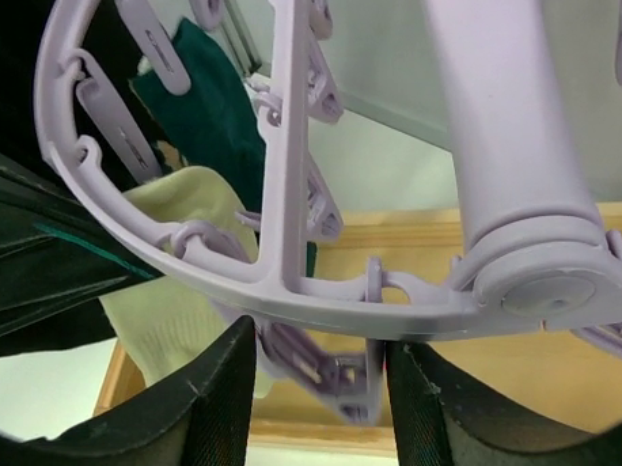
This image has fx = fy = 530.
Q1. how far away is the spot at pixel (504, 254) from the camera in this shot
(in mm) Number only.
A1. 103

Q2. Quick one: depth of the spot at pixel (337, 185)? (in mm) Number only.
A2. 664

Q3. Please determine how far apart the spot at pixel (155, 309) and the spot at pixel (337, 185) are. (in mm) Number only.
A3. 479

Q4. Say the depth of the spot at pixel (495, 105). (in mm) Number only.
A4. 116

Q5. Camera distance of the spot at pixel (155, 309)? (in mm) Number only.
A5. 203

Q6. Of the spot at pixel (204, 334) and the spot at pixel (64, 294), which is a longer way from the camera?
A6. spot at pixel (204, 334)

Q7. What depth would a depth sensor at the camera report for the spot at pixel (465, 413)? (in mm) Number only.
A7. 80

